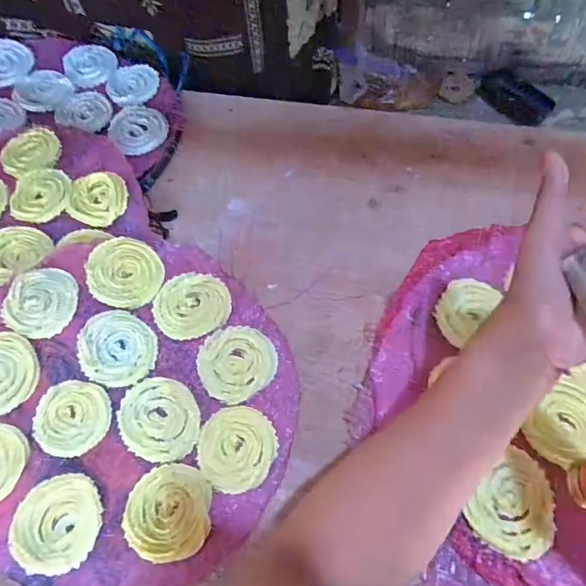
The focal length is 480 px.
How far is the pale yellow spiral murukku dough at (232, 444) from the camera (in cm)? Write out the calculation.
Opposite edges: (237, 406), (237, 494)
True size ~ 8.2 cm
Size in pixels = 494 - 406 = 88 px
Depth = focal length * true size / size in pixels = 480 * 8.2 / 88 = 44.7 cm
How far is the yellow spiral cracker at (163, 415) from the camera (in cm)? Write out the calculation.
Opposite edges: (159, 377), (159, 463)
True size ~ 8.4 cm
Size in pixels = 463 - 377 = 86 px
Depth = focal length * true size / size in pixels = 480 * 8.4 / 86 = 46.9 cm
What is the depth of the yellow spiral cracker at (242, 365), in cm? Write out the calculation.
Opposite edges: (196, 363), (278, 363)
True size ~ 8.4 cm
Size in pixels = 278 - 196 = 82 px
Depth = focal length * true size / size in pixels = 480 * 8.4 / 82 = 49.2 cm
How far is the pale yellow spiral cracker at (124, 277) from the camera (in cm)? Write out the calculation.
Opposite edges: (85, 272), (165, 272)
True size ~ 8.9 cm
Size in pixels = 165 - 85 = 80 px
Depth = focal length * true size / size in pixels = 480 * 8.9 / 80 = 53.4 cm
